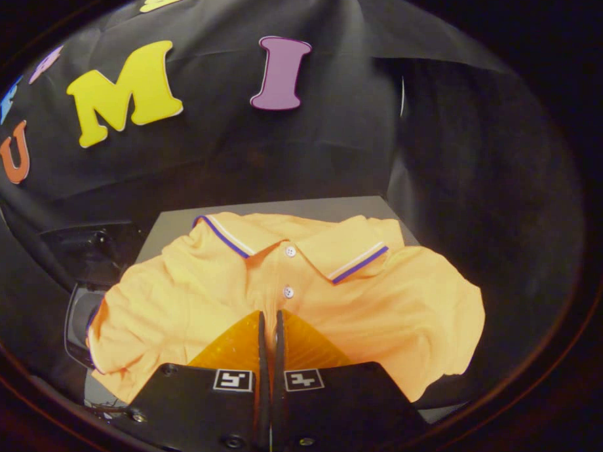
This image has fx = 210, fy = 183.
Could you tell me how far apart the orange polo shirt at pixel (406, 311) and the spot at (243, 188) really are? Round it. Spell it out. sixty-three centimetres
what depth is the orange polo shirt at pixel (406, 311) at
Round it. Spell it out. fourteen centimetres
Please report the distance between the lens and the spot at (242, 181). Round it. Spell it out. sixty-four centimetres
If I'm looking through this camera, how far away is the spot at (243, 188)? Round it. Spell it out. sixty-six centimetres
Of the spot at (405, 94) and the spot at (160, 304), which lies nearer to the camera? the spot at (160, 304)
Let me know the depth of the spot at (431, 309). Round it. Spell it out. fourteen centimetres
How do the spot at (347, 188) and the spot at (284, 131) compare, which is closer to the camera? the spot at (284, 131)
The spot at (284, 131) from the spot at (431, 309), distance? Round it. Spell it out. sixty centimetres
